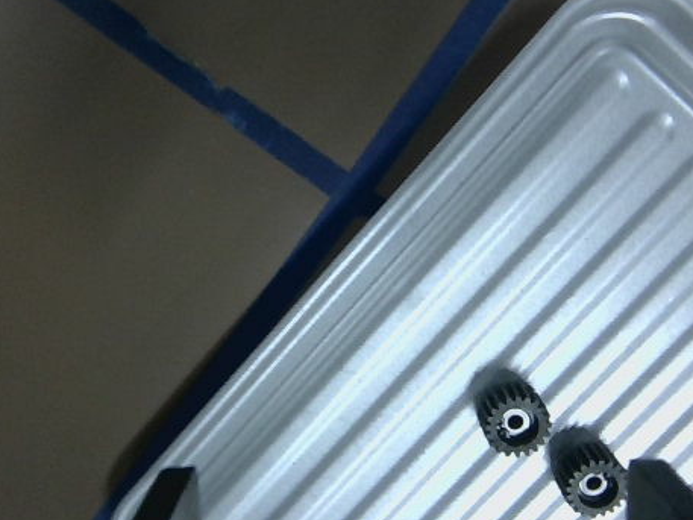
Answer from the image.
* **left or right from the fingertips to the small black bearing gear at (513, 416):** right
* **the small black bearing gear at (513, 416) approach depth from the gripper tips (centimeters):** 7.1
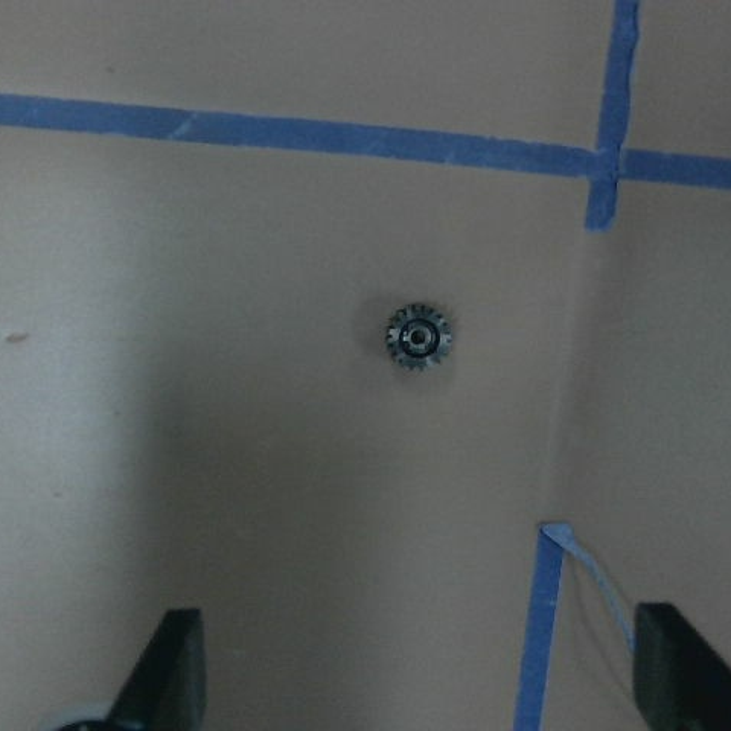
* **the small black bearing gear at (418, 335) approach depth from the gripper tips (centimeters):** 8.2
